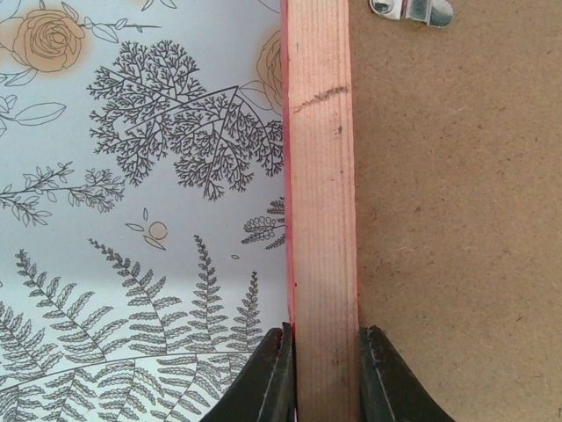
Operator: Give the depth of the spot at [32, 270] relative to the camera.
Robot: 16.4 centimetres
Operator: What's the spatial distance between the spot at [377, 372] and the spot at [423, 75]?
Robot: 12.7 centimetres
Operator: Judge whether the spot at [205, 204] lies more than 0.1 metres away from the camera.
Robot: yes
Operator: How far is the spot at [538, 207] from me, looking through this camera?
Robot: 14.9 centimetres
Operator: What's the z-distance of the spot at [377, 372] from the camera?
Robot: 6.9 centimetres
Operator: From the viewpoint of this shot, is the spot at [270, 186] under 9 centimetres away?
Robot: no
